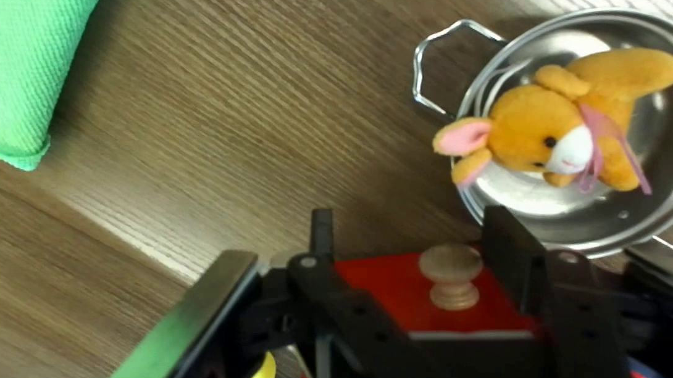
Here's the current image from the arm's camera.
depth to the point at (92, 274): 26.6 cm
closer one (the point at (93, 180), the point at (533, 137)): The point at (533, 137)
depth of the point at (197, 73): 21.7 cm
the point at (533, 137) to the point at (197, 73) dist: 15.4 cm
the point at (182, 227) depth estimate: 24.8 cm
